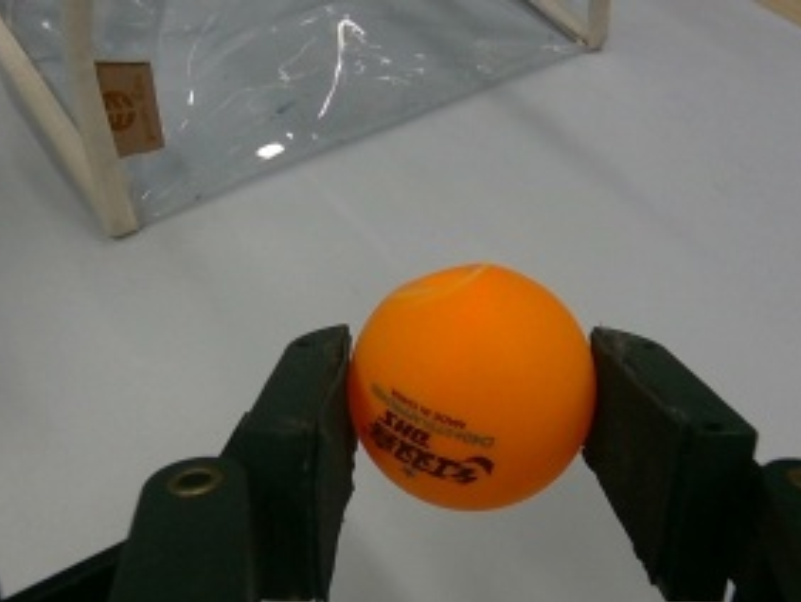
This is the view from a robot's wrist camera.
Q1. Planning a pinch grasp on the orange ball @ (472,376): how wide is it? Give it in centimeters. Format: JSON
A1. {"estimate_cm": 3.3}

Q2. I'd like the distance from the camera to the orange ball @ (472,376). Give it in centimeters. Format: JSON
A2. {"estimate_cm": 7.2}

